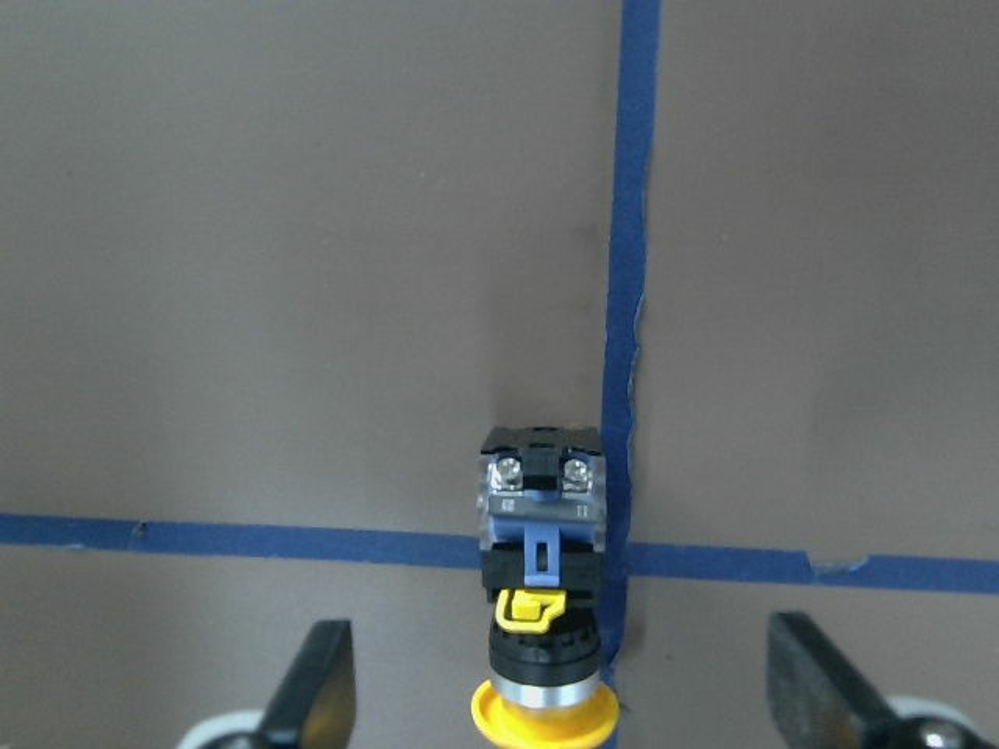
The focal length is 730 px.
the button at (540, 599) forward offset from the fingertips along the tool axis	12 mm.
